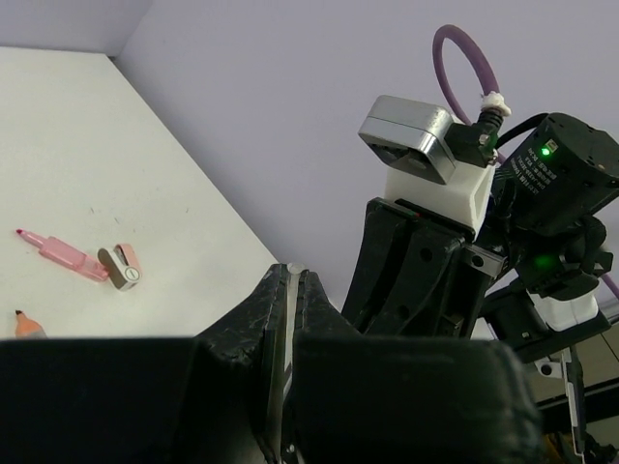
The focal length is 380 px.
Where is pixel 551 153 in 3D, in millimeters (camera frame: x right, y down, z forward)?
(133, -45, 207)

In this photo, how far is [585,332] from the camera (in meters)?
0.451

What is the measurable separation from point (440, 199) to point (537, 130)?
0.256 feet

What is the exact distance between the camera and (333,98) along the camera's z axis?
0.718 metres

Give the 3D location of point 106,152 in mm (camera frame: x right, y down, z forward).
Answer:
(-339, -139, 630)

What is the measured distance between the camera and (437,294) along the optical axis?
7.66 inches

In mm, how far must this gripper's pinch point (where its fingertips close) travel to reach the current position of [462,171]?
102

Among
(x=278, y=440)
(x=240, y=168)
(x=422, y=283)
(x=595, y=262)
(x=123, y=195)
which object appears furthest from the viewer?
(x=240, y=168)

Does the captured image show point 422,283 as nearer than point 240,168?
Yes

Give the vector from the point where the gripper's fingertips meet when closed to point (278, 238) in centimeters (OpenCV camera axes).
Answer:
(-6.5, -1.0, 71.3)

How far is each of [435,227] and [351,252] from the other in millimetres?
633

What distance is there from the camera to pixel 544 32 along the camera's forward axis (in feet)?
1.918

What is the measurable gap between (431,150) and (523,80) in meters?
0.577

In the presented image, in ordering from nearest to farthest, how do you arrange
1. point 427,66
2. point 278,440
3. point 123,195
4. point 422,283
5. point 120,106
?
point 278,440
point 422,283
point 123,195
point 427,66
point 120,106

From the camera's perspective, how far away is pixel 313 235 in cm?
83.4

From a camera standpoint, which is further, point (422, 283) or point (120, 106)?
point (120, 106)

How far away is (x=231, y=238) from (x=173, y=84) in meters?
0.353

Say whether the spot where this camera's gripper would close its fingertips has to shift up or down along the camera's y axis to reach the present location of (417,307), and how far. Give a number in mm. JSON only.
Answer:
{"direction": "down", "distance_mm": 20}

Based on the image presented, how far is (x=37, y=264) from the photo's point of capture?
17.70 inches

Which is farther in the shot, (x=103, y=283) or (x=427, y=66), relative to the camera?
(x=427, y=66)

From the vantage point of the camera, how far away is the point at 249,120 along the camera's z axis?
78.1cm

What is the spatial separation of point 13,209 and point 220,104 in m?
0.441

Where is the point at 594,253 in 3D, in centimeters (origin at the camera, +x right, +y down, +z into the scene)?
(19.9, 1.3, 26.3)

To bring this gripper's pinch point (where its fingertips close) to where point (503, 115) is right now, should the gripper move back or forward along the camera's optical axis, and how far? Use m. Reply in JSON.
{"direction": "forward", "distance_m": 0.023}

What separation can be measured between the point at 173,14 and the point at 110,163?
0.349 meters

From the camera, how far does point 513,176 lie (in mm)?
228

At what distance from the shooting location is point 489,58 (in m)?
0.618
